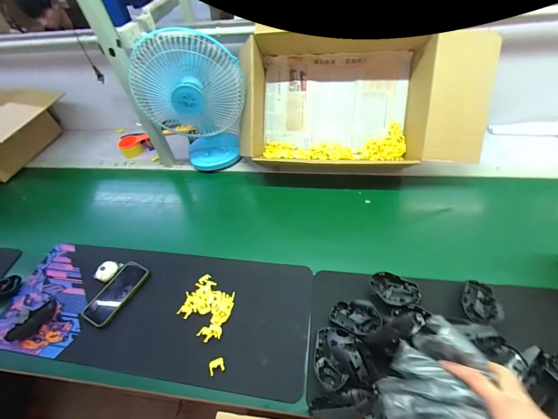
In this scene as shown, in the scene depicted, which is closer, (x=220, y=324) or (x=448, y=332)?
(x=448, y=332)

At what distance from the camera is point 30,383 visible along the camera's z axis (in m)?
1.030

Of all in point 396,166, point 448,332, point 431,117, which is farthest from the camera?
point 396,166

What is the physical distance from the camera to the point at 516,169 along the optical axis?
3.394 feet

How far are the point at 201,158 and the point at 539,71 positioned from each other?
4.070 feet

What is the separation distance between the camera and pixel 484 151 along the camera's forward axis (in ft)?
3.446

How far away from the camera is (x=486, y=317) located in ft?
1.953

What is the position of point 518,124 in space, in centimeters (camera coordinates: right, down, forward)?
(89.9, -31.9, 104.0)

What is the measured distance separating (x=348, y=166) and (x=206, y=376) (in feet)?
2.504

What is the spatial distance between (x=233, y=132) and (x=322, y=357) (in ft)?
2.566

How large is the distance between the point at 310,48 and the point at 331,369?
0.967 meters

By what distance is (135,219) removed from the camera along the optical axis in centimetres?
107.1

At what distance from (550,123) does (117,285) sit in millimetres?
1524

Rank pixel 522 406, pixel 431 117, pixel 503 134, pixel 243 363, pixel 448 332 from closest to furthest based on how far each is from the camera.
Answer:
pixel 522 406
pixel 448 332
pixel 243 363
pixel 431 117
pixel 503 134

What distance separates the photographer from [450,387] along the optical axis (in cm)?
35.9

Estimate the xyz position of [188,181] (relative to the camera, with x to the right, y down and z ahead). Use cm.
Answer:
(-36.8, -11.2, 112.6)

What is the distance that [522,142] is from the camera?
102.9cm

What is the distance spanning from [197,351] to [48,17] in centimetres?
249.7

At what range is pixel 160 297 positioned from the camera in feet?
2.320

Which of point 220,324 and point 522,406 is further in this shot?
point 220,324

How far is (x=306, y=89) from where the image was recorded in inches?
39.32

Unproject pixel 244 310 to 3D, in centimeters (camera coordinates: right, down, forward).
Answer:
(-8.3, 24.3, 66.9)
